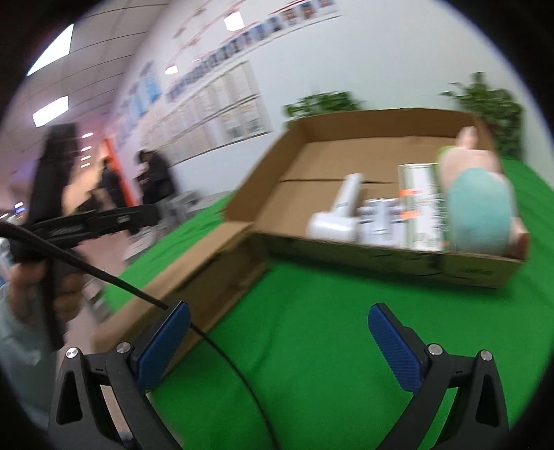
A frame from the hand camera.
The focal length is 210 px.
### how about point <367, 65>, is it farther than 400 millimeters from the camera
(yes/no)
yes

### i need the depth for point <293, 227>
The photo places point <293, 227> at a depth of 335 millimeters.

### Length of the straight line joining point <367, 65> and point <375, 315>?
The distance of point <367, 65> from point <375, 315> is about 1388 millimeters.

### What depth would a depth sensor at the camera report for point <385, 324>?
Point <385, 324> is at a depth of 83 millimeters.

### Is point <176, 189> further back in the scene than point <210, 109>? (yes/no)
yes

### Which one is closer to the lens, point <375, 315> or point <202, 192>, in this image?
For point <375, 315> versus point <202, 192>, closer to the camera is point <375, 315>.

